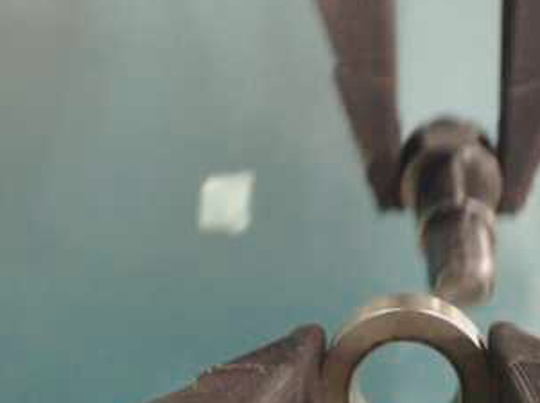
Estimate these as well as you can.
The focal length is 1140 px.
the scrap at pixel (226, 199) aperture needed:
1.4 centimeters.
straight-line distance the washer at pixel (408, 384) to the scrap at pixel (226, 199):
6.8 centimeters.
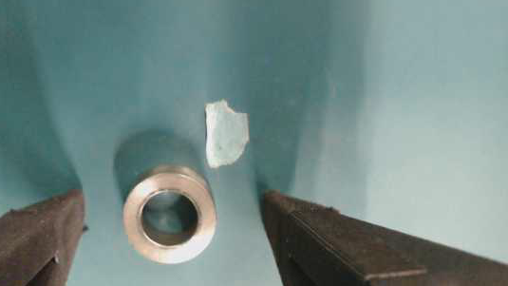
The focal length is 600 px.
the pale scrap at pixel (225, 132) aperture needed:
1.2 centimeters.
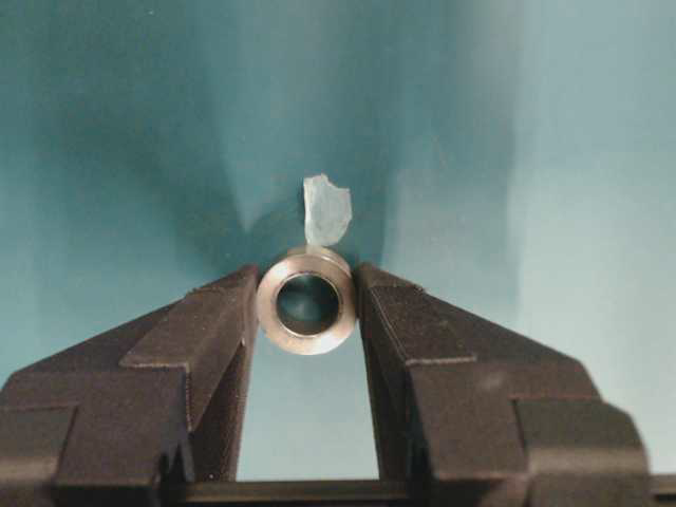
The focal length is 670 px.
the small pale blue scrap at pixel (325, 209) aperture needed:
1.2 centimeters.
